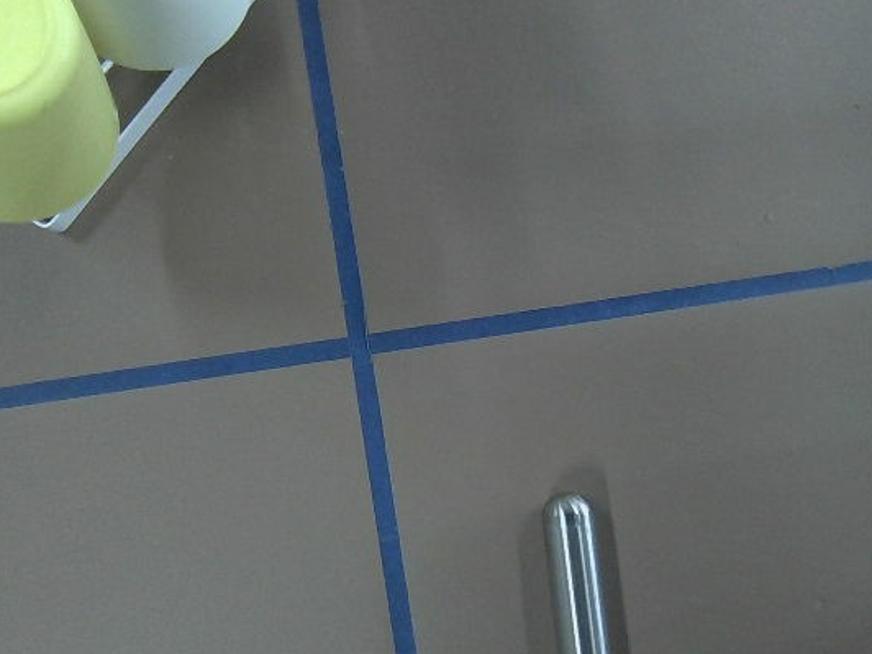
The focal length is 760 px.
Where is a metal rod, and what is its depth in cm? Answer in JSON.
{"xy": [567, 513], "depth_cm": 35.5}
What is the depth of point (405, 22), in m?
0.360
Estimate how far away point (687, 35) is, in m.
0.369
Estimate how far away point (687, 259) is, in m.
0.371
